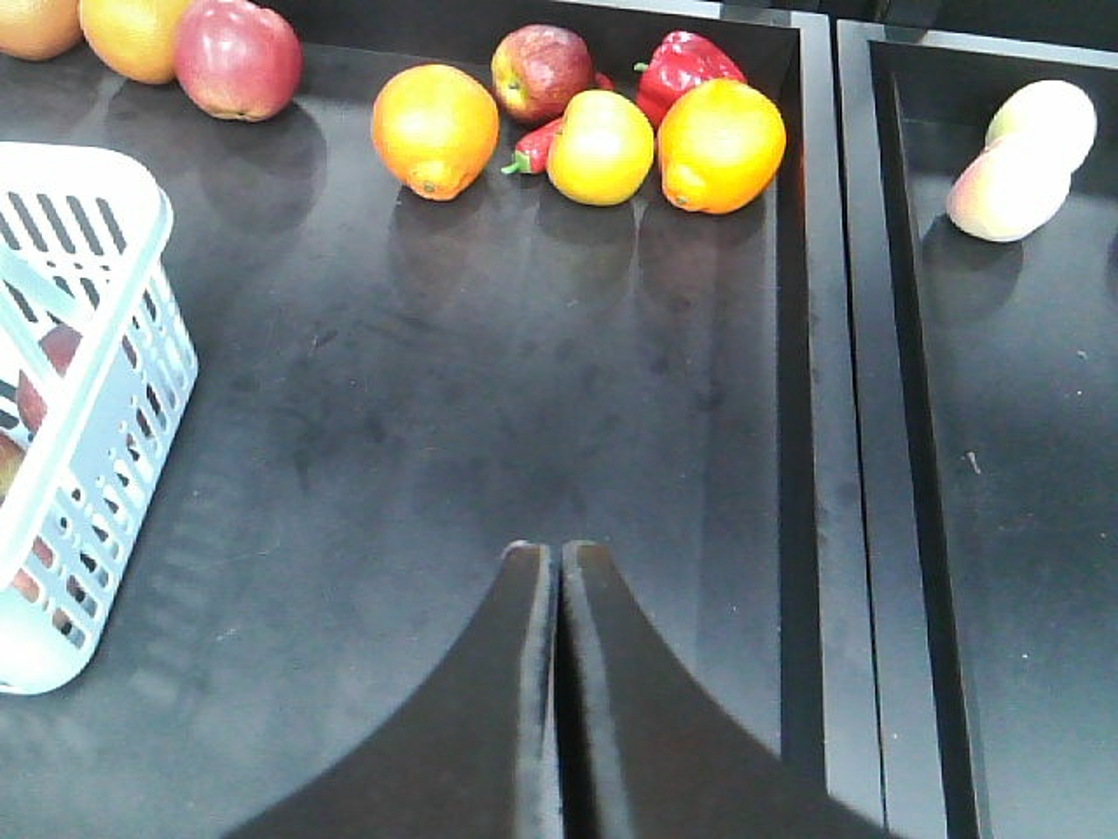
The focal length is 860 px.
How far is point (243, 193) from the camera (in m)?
0.672
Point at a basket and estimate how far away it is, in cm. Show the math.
Location: (82, 210)
Endpoints: (98, 149), (98, 642)
Size in the image = 642 - 149 = 493 px
True size ~ 25.9 cm
Depth = focal length * true size / size in the image = 860 * 25.9 / 493 = 45.2 cm
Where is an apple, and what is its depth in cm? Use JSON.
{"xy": [238, 53], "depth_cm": 65.2}
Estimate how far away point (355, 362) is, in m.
0.582
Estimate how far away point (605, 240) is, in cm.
65.5
